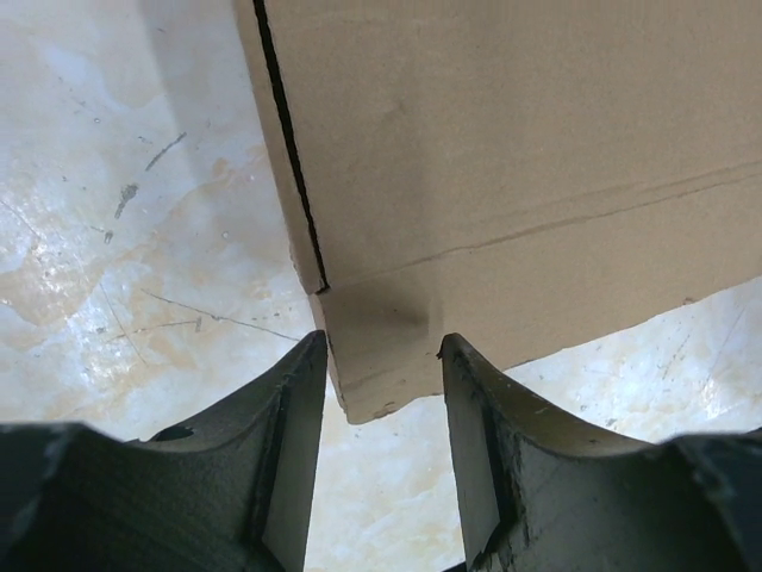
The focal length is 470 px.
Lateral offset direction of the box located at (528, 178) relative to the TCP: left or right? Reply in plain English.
right
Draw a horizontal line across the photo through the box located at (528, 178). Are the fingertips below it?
Yes.
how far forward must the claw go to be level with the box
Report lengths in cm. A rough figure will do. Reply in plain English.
4 cm forward.
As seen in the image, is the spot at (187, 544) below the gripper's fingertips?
Yes.
